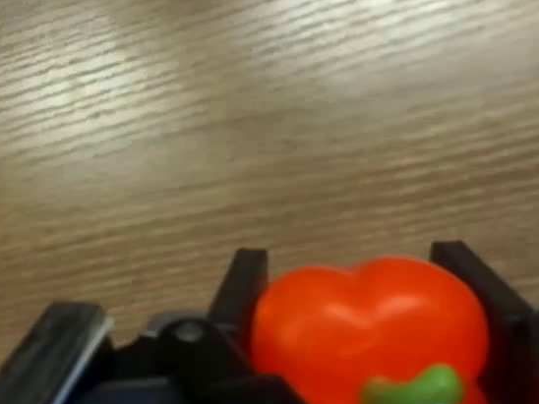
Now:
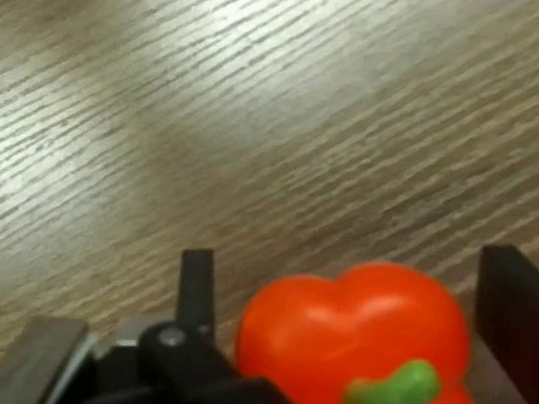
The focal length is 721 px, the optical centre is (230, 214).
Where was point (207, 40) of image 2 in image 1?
hidden
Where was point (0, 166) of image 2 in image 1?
out of view
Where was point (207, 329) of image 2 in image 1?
on the gripper
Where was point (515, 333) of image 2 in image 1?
on the gripper
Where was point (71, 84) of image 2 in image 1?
hidden
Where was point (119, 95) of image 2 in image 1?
out of view
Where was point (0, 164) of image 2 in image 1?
out of view
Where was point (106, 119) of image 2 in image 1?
out of view
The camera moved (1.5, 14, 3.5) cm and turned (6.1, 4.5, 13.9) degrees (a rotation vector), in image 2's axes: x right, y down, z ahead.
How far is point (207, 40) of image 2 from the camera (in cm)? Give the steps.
Same point in image 1: hidden, so can't triangulate
Depth by eye: about 21.1 cm
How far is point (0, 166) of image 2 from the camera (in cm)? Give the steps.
Same point in image 1: out of view, so can't triangulate
Depth by eye: about 21.5 cm
